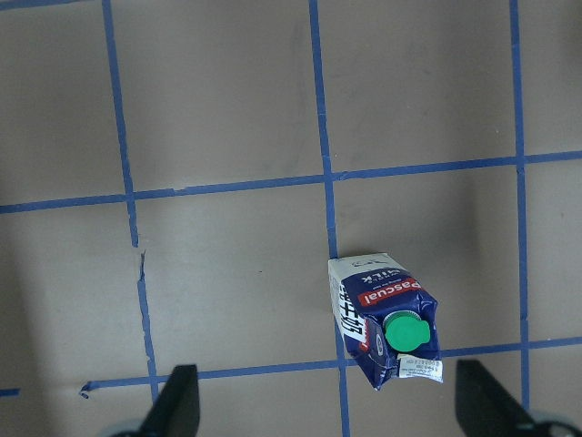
Question: the depth at the spot at (140, 373)?
Answer: About 21.7 inches

Question: Depth estimate for the spot at (351, 177), please.
Answer: About 20.6 inches

Question: At what distance from the camera does the spot at (360, 102) appear?
Answer: About 20.1 inches

Question: Taking 13 inches as the threshold, is the spot at (314, 168) beyond it from the camera?
Answer: Yes

Question: Find the distance between the spot at (80, 386) and the camera.
Answer: About 21.8 inches

